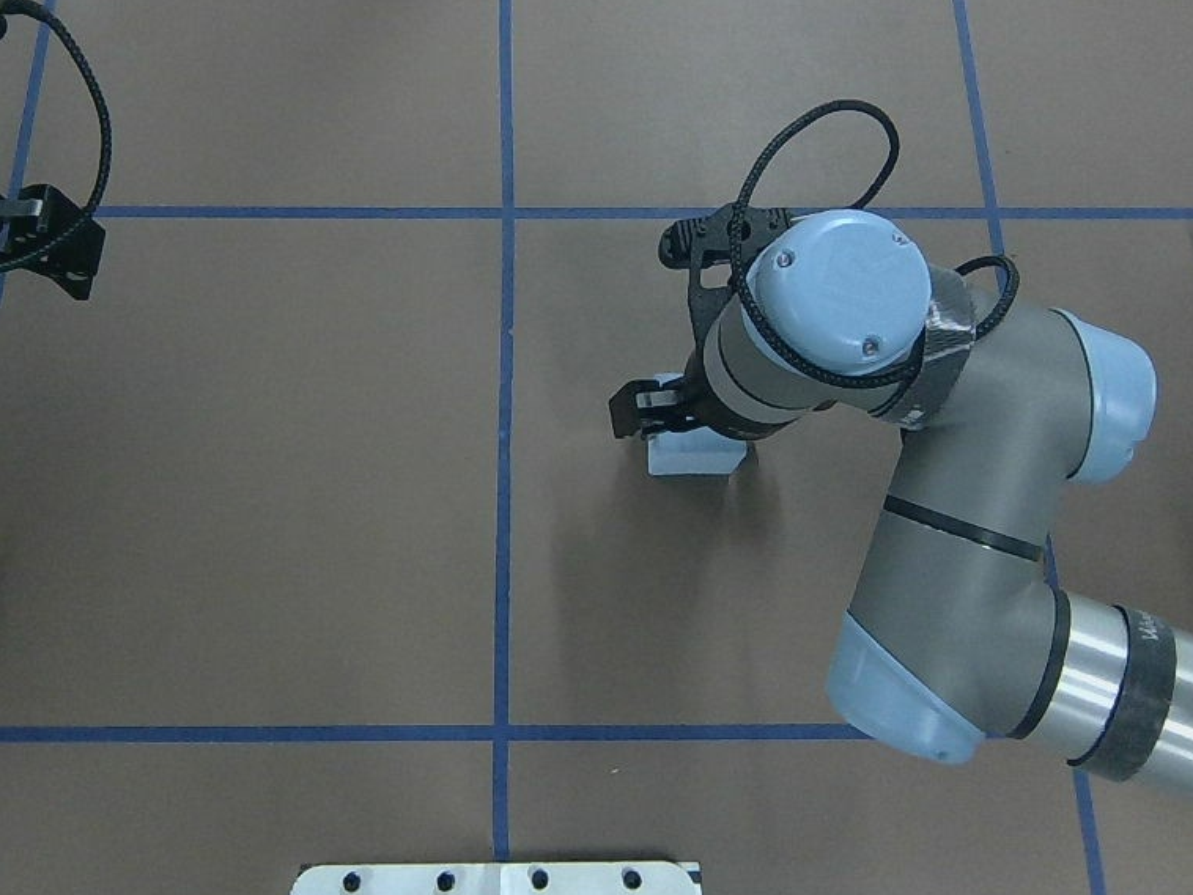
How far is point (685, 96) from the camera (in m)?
0.939
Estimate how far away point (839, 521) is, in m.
0.815
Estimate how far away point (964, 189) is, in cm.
90.6
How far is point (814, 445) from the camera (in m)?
0.830
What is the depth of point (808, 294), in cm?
49.0
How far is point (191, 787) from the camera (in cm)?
74.0
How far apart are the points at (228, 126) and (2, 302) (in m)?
0.229
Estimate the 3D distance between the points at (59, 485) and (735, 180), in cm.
58.1
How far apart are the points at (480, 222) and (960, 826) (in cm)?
55.8
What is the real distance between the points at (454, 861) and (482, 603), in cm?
16.8
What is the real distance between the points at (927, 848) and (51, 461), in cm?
67.7
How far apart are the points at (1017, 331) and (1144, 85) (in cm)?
56.9
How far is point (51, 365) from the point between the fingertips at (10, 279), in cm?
20.9
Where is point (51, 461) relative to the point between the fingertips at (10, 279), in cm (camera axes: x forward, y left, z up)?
16.6, 4.8, -12.6
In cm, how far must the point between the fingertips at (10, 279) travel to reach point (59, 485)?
22.0
